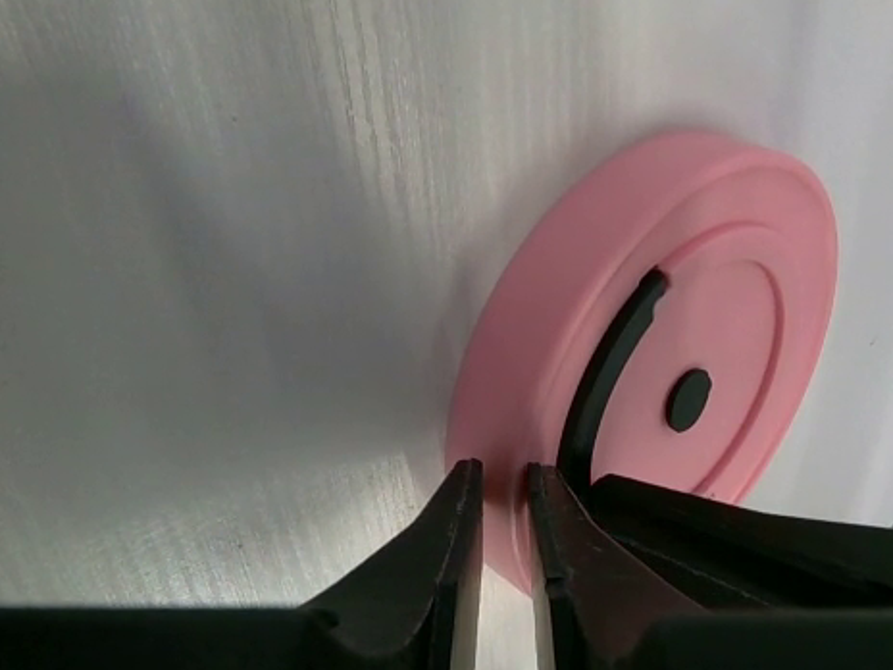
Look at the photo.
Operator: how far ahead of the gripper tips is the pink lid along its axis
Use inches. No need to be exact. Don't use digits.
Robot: two inches
